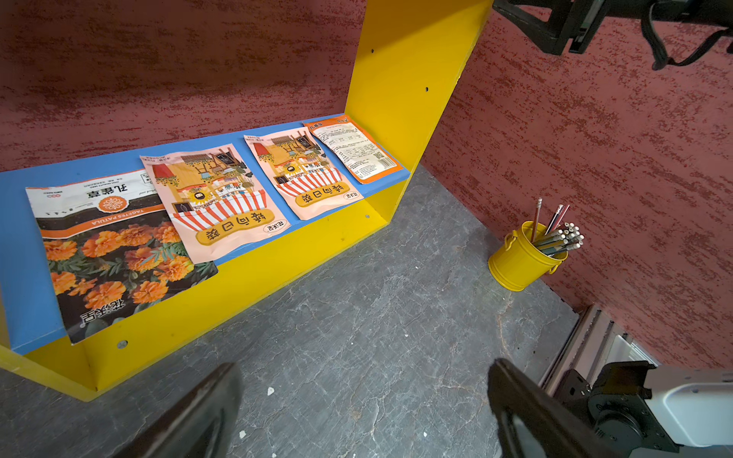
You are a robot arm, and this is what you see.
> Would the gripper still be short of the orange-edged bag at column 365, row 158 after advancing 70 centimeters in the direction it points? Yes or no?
no
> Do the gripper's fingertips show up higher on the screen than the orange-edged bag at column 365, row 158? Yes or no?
no
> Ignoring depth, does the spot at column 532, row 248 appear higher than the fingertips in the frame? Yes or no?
yes
